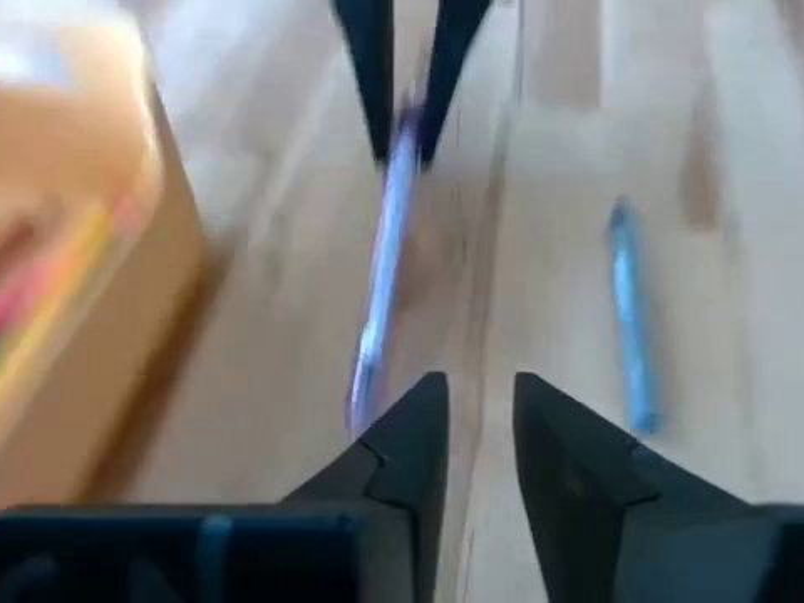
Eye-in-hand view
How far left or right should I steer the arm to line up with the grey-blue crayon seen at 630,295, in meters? 0.053 m to the right
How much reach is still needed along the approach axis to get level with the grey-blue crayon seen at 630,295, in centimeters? around 7.3 cm
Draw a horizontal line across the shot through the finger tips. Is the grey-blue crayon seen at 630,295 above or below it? above
